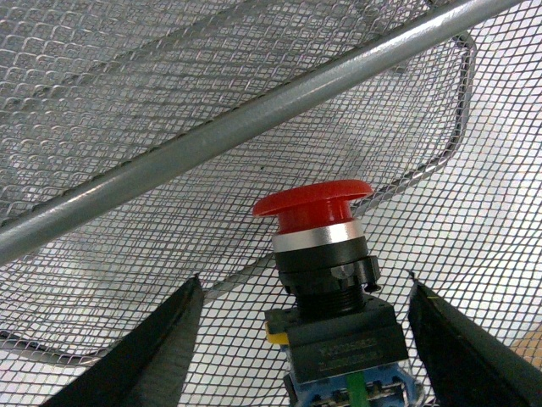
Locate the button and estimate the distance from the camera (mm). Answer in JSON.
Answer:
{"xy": [318, 204], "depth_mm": 100}

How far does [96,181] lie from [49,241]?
17mm

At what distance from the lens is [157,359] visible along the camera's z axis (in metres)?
0.070

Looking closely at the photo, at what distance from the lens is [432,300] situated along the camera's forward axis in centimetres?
9.1

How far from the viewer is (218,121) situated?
0.245ft

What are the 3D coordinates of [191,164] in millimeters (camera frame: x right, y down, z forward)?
(-18, -10, 75)

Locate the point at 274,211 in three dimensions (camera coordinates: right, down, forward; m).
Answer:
(0.001, 0.001, 0.106)

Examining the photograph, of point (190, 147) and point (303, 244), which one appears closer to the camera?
point (190, 147)

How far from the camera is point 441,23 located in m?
0.084

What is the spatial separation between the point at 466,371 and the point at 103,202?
89 mm

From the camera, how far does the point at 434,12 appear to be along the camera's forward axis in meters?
0.084

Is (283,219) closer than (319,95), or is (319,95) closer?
(319,95)

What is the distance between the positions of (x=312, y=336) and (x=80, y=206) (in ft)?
0.216

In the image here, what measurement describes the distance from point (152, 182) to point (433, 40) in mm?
77

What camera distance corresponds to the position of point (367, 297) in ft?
0.334

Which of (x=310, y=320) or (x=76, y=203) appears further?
(x=310, y=320)

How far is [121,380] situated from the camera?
0.203 ft

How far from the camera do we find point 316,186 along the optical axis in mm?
102
